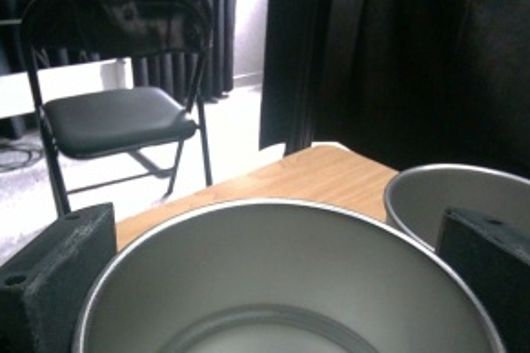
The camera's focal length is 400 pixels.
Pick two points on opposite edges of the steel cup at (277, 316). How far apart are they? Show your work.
True size ≈ 7.2 cm
Edge pixels: (81, 316), (489, 316)
Apparent size = 489 − 81 = 408 px
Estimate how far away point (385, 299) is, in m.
0.091
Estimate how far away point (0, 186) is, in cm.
158.5
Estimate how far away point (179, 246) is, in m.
0.089
